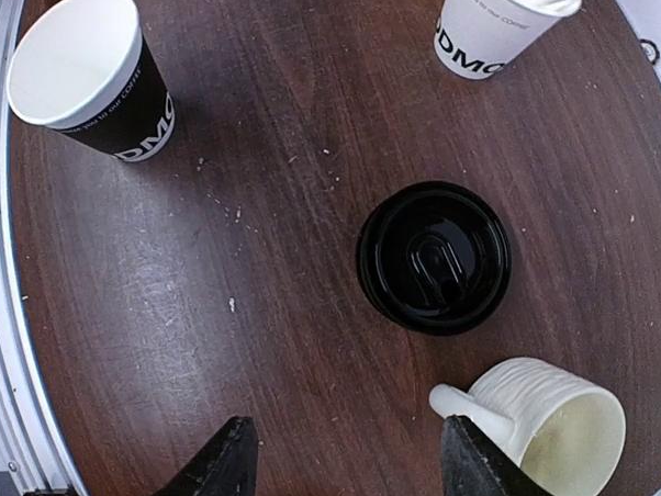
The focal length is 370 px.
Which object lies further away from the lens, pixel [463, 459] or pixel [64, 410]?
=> pixel [64, 410]
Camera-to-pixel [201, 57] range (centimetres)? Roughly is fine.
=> 26
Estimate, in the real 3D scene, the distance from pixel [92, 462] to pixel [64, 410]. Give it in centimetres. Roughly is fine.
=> 5
